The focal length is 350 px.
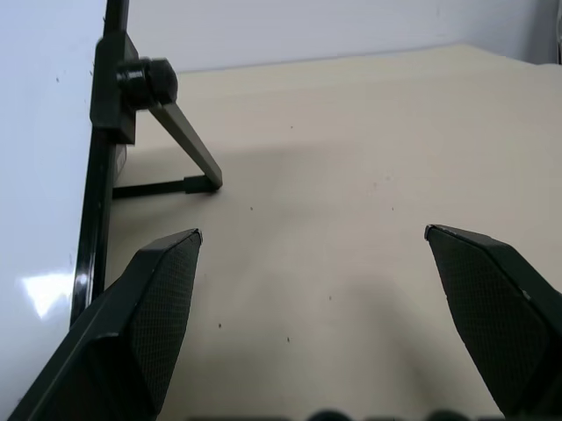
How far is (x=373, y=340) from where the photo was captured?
13.0 centimetres

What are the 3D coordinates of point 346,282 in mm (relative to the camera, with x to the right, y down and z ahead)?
(31, 33, 156)

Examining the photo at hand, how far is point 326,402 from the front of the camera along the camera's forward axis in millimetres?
115

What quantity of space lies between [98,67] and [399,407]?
146 mm

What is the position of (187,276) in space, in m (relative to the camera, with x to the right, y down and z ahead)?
(-0.025, 0.018, 0.096)

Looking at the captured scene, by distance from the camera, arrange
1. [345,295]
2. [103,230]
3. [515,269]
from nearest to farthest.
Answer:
[515,269] < [103,230] < [345,295]

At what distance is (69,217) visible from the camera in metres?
0.104

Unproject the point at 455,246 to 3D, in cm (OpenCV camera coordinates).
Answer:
(4.5, 0.9, 8.6)

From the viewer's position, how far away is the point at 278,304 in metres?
0.151

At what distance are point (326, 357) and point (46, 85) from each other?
143mm

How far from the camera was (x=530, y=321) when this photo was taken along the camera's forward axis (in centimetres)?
6.2

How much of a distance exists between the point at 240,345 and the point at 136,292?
0.265ft

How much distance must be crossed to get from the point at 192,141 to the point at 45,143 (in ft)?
0.193

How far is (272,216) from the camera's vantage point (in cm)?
20.4

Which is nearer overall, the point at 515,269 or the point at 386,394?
the point at 515,269

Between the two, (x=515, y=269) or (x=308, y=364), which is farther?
(x=308, y=364)

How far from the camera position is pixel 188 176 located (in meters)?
0.237

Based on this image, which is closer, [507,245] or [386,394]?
[507,245]

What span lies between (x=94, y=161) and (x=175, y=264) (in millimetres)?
50

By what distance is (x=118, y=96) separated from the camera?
0.352 ft

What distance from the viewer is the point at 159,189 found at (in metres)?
0.235

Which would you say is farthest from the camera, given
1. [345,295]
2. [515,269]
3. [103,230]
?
[345,295]

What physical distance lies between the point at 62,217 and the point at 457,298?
11.4 cm
